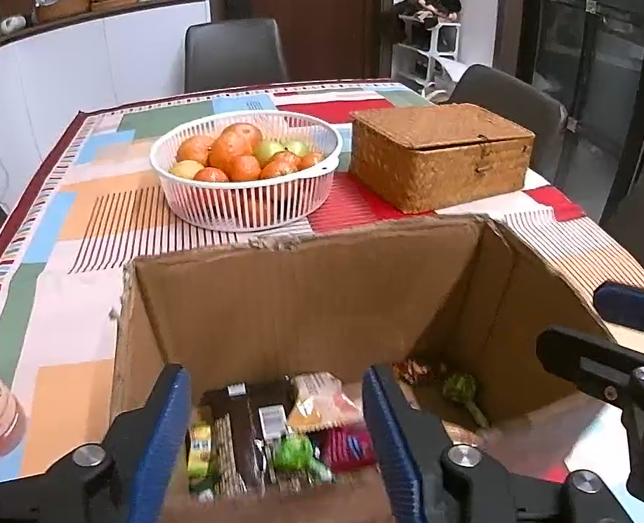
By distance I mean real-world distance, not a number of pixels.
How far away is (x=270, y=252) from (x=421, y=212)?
357 mm

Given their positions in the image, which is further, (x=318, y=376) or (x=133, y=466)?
(x=318, y=376)

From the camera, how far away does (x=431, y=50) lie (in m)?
1.910

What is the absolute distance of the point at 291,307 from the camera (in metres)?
0.270

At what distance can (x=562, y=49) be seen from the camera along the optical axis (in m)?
1.445

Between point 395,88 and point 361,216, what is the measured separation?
2.197 ft

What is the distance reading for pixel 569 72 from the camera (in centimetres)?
144.5

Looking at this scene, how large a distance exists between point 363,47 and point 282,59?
985mm

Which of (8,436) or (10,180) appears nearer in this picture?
(8,436)

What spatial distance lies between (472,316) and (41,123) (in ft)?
6.570

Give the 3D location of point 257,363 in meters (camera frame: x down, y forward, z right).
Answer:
(0.072, 0.293, -0.044)

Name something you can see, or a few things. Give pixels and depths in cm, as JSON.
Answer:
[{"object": "closed woven box", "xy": [443, 156], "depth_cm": 52.0}, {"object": "open cardboard box", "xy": [303, 300], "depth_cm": 26.9}, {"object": "dark bar", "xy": [243, 430], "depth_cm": 26.4}]

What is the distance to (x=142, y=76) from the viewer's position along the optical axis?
1651 mm

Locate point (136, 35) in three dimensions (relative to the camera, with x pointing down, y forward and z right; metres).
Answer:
(-0.974, 1.537, -0.766)

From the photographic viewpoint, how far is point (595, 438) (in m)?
0.292

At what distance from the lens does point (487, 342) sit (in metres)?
0.296

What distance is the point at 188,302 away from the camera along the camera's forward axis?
0.811 ft

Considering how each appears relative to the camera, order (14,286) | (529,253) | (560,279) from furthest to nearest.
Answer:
(14,286) → (529,253) → (560,279)
